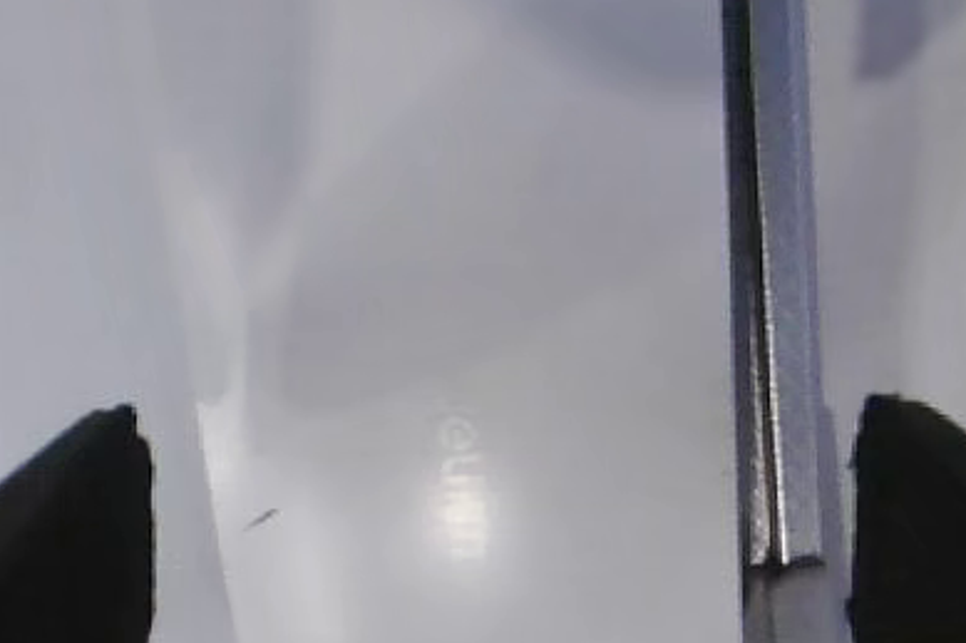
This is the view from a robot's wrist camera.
the eraser near (453, 343) sideways correction: Left 0.4 centimeters.
hand-cam up/down offset from the gripper axis to the eraser near (453, 343): Up 0.6 centimeters.
